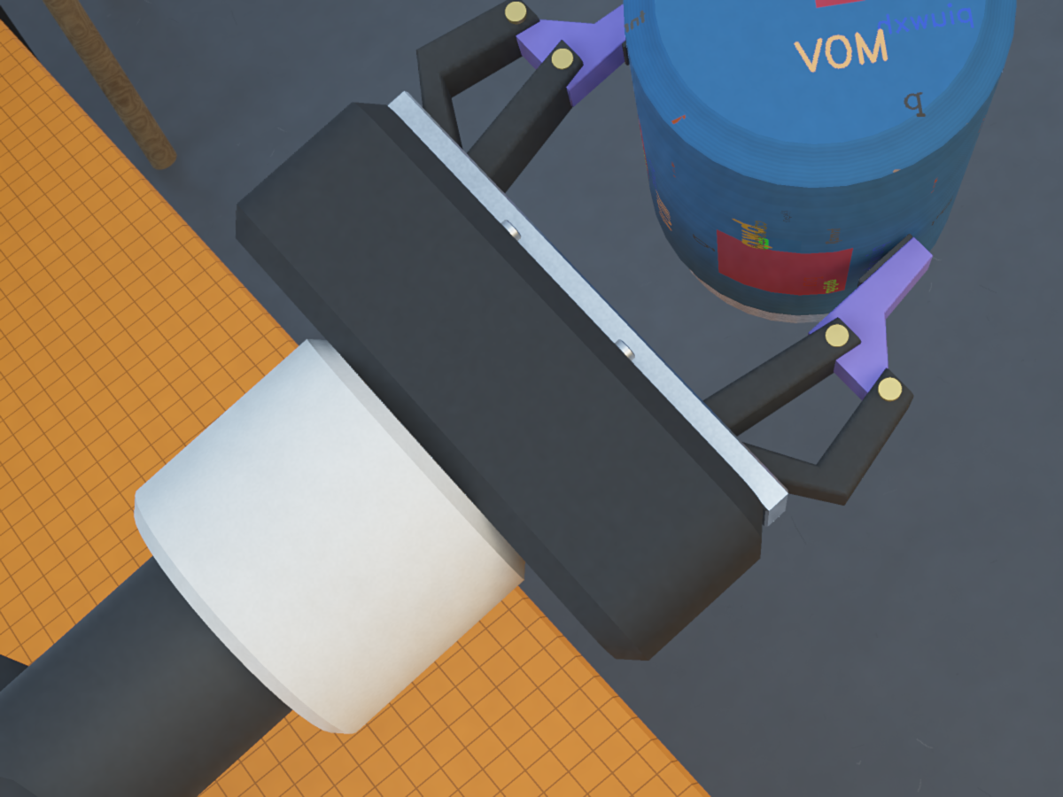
The camera is separated from the point at <624, 82> by 66.3 inches.
The jar located at <808, 134> appears at a camera distance of 12.2 inches.
The range from the camera to the point at <651, 27> is 12.5 inches.
The distance from the camera to the point at <791, 42> is 12.3 inches.
Between the point at <298, 311> and the point at <283, 409>, the more distant from the lens is the point at <298, 311>.
